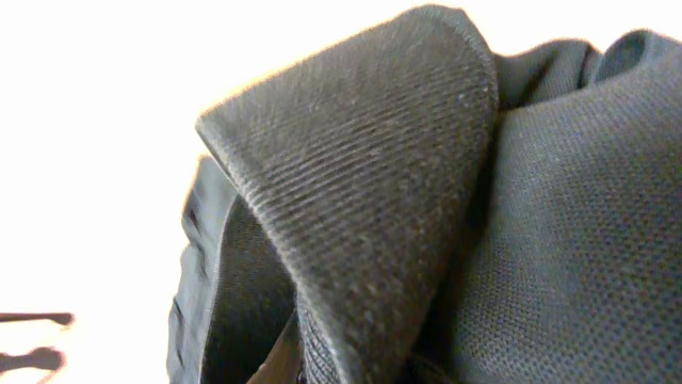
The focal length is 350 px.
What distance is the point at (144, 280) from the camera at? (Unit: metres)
0.825
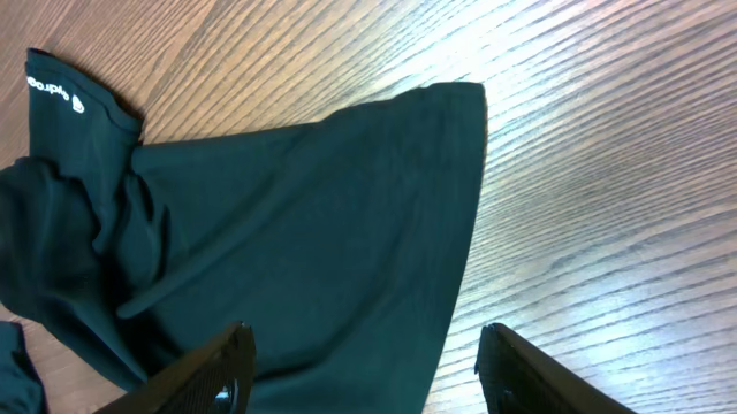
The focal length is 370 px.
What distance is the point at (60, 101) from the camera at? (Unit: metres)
0.374
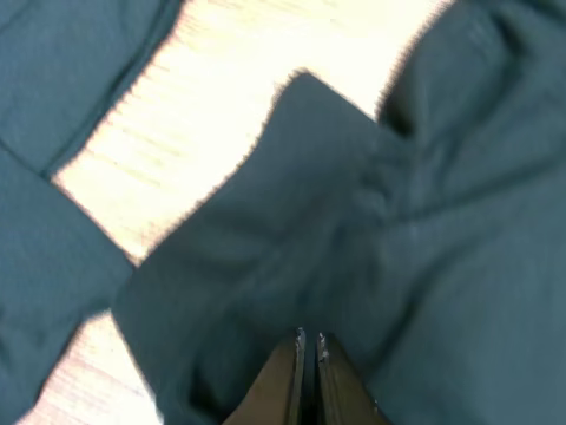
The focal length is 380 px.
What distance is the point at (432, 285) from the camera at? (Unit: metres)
0.206
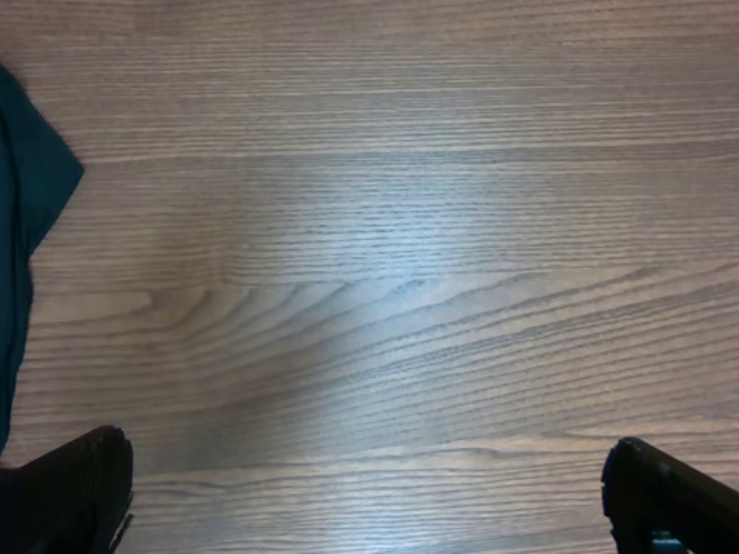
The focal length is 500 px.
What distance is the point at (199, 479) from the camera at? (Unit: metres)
0.336
